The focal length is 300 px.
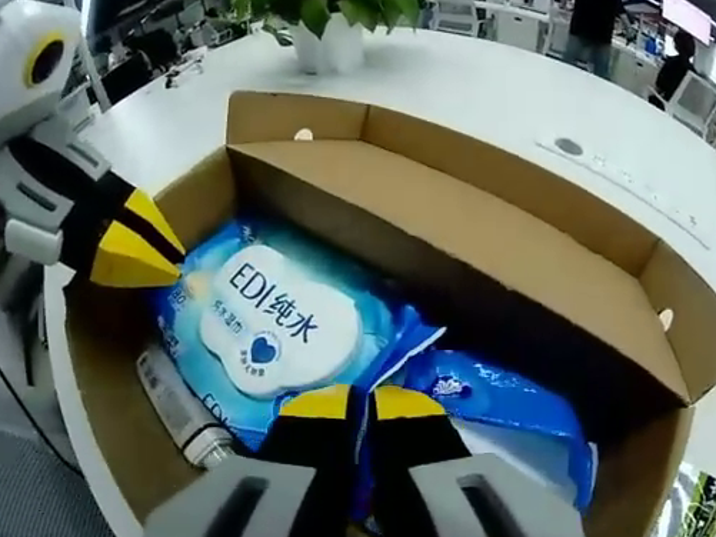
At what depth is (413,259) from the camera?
12.5cm

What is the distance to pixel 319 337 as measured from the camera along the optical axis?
0.141 meters

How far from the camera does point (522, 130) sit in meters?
0.317

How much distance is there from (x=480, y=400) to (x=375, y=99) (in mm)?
423

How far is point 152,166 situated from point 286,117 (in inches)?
12.78

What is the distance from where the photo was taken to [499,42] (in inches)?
80.02

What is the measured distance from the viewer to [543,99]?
0.383 metres

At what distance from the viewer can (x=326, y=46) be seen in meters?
0.450

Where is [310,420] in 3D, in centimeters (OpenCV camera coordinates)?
(-1.4, 4.5, 8.1)

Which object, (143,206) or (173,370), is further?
(173,370)

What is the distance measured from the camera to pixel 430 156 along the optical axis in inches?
9.84

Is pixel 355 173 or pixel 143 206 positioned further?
pixel 355 173

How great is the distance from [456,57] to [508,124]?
34.8 cm

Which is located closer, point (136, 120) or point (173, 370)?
point (173, 370)

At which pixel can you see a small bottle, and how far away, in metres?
[180, 416], 0.133 metres

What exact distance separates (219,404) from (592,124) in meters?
0.569

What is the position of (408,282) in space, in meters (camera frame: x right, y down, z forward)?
(0.023, 0.006, 0.136)

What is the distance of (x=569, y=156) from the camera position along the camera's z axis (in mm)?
280
